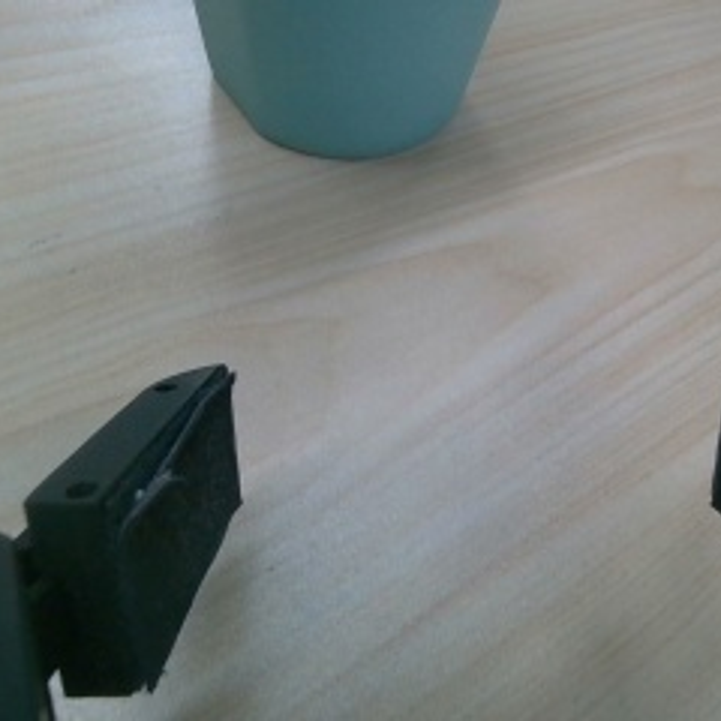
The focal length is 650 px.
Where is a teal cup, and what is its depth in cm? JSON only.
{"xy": [340, 70], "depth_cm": 14.5}
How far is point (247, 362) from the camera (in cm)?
13.8
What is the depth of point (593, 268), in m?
0.168
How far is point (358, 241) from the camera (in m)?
0.159
